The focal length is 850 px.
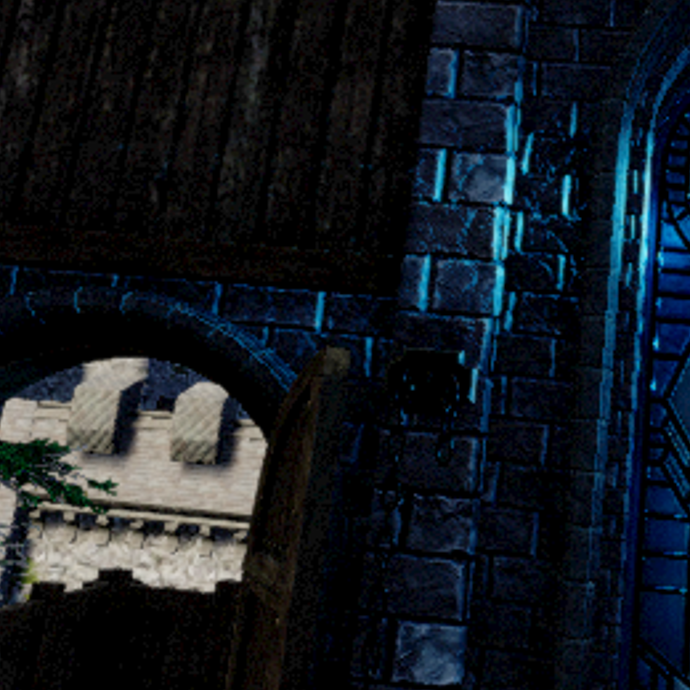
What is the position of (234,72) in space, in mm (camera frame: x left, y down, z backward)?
(496, -1291, -4111)

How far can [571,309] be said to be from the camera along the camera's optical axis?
3492 mm

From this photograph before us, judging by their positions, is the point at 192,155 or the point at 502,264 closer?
the point at 502,264

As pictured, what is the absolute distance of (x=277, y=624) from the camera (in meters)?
3.05

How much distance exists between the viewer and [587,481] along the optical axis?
3112 mm

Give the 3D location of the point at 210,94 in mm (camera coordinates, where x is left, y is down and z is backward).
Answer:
(601, -1184, -4112)

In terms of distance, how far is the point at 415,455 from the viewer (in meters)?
3.49

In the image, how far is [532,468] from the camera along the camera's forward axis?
3.44 metres

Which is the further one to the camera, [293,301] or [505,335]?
[293,301]

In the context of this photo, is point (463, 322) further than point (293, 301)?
No

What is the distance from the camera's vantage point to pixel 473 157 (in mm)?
3625

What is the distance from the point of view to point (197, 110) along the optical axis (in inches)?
162

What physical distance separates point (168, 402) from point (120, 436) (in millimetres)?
8972

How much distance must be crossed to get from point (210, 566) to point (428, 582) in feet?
76.5

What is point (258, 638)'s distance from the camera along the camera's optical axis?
3.43 metres

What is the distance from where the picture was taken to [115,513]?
86.0 feet

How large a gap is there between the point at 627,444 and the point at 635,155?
1239mm

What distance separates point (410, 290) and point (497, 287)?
37 centimetres

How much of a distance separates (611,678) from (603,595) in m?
0.30

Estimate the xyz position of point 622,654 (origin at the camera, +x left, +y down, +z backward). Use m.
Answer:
(-1.21, 1.34, -3.62)

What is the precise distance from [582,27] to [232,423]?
22.8 m
